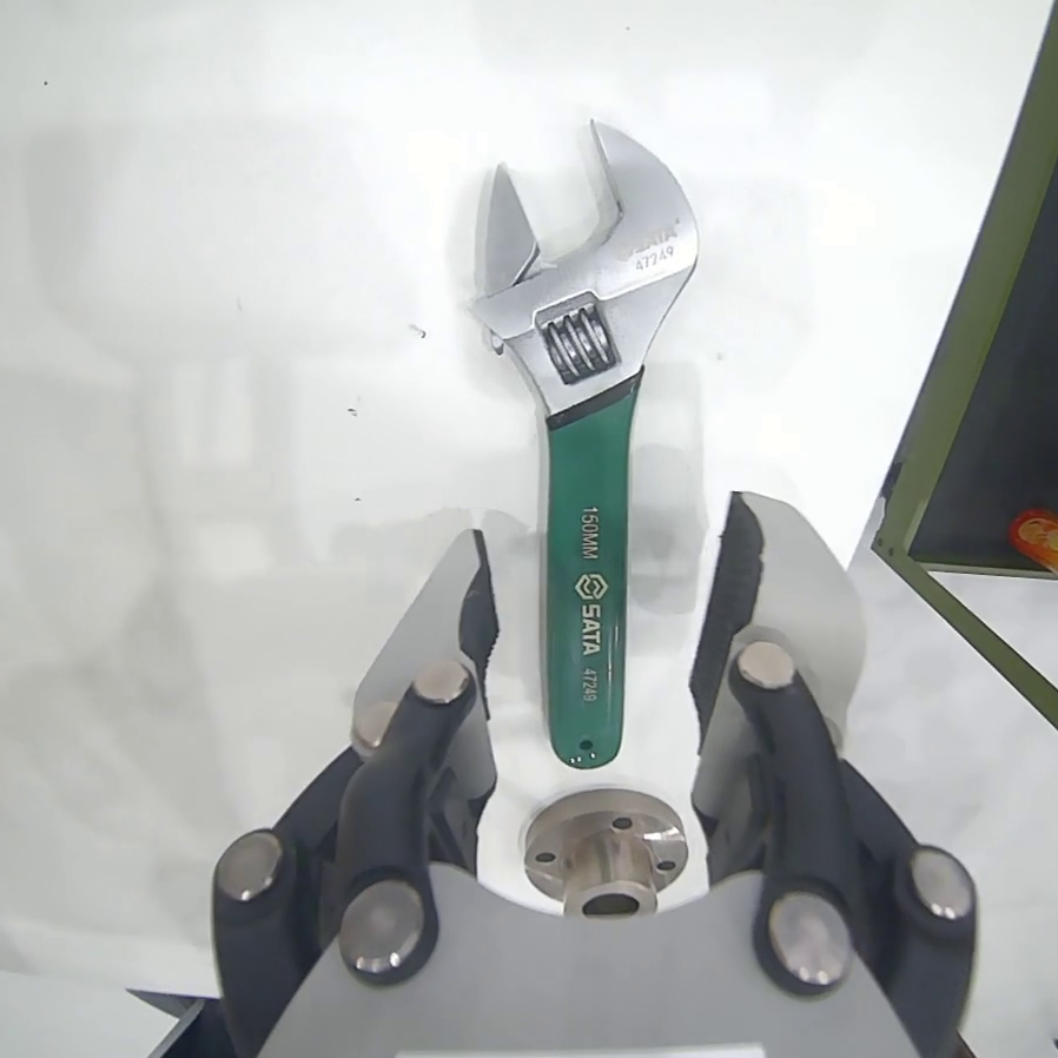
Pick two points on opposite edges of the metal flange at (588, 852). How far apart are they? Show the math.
Real size ~ 5.4 cm
Edges: (524, 852), (688, 852)
Apparent size = 688 - 524 = 164 px
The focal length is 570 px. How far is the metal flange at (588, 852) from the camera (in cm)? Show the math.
Distance from the camera = focal length * real size / apparent size = 570 * 5.4 / 164 = 18.8 cm
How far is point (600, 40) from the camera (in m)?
0.090
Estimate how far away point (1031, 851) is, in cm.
134.2
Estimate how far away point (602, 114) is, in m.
0.095
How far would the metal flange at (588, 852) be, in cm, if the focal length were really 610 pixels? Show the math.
Distance from the camera = focal length * real size / apparent size = 610 * 5.4 / 164 = 20.1 cm
